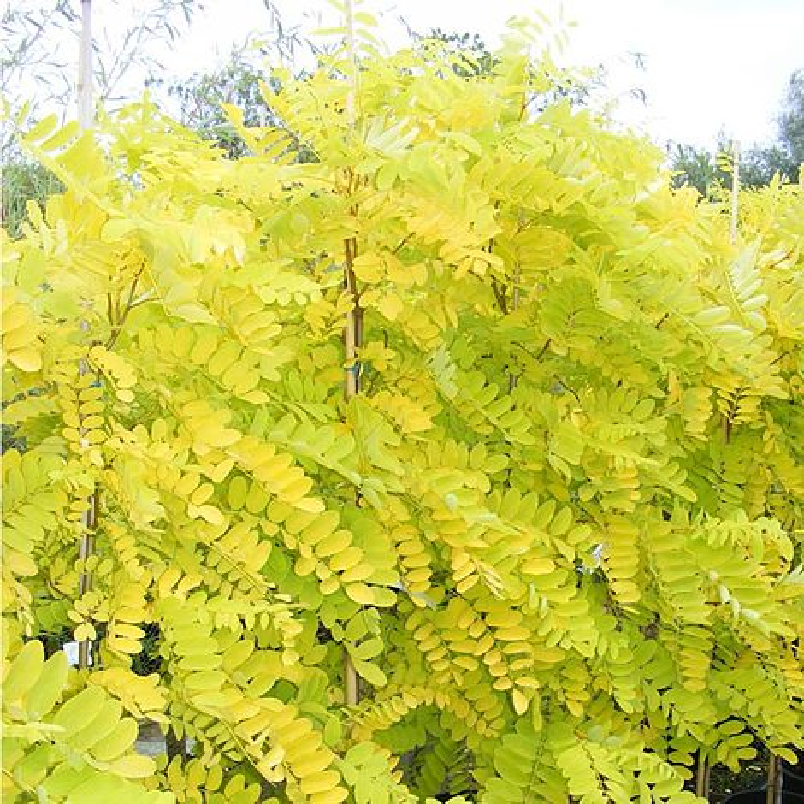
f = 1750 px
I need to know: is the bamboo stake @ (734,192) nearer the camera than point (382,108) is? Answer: no
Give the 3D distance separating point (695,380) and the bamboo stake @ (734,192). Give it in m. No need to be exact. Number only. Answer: 0.57
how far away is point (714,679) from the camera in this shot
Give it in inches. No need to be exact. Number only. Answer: 181
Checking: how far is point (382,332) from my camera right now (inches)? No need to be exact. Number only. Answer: 166
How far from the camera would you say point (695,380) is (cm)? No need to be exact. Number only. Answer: 459
